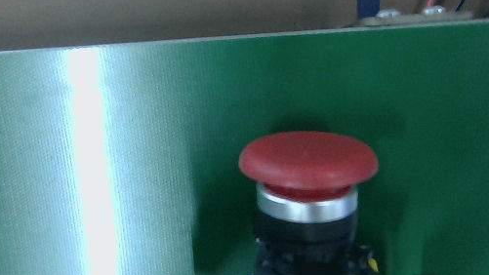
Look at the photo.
length (the red-capped button at x=301, y=165) (centimetres): 4.1
the red-capped button at x=301, y=165 z distance from camera (centimetres): 12.9
